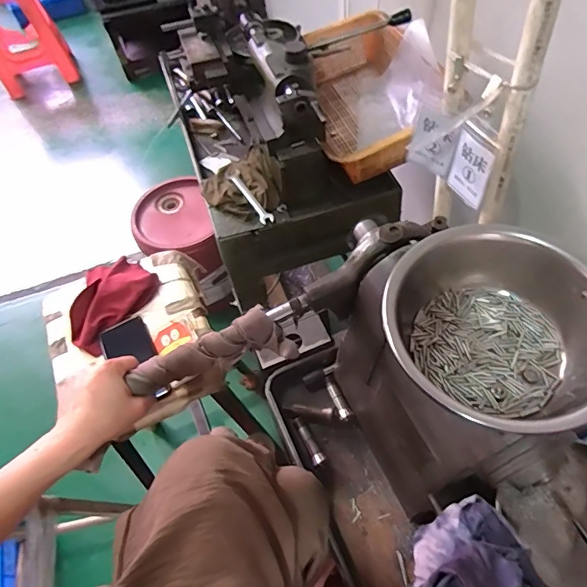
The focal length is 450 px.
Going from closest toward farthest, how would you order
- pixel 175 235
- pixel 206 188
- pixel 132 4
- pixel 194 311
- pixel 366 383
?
pixel 366 383 < pixel 194 311 < pixel 206 188 < pixel 175 235 < pixel 132 4

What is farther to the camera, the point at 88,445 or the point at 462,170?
the point at 462,170

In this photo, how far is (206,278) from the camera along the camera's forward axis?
4.805ft

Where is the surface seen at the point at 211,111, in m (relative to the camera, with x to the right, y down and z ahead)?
(-0.197, -0.440, 1.135)

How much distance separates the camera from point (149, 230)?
1411 millimetres

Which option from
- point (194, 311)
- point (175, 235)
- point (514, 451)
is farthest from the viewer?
point (175, 235)

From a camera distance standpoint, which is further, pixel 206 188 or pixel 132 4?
pixel 132 4

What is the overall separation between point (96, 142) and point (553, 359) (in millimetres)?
2517

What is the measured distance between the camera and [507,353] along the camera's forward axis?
0.379 m

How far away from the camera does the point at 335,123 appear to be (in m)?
1.039

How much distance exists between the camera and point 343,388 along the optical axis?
642 mm

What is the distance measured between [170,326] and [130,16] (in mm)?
2294

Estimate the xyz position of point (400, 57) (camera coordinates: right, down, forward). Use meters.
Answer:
(0.234, -0.511, 0.996)

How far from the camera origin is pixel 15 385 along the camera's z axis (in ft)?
5.296

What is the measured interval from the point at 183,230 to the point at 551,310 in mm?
1168

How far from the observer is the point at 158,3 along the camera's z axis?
2.411 metres

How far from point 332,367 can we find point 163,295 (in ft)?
1.083

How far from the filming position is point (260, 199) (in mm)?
867

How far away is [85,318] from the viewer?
0.770m

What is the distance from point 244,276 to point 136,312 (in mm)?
237

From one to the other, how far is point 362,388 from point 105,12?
258.3 centimetres

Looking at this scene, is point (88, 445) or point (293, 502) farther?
point (293, 502)

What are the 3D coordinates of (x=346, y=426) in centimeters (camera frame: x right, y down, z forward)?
(7.8, 19.6, 65.4)
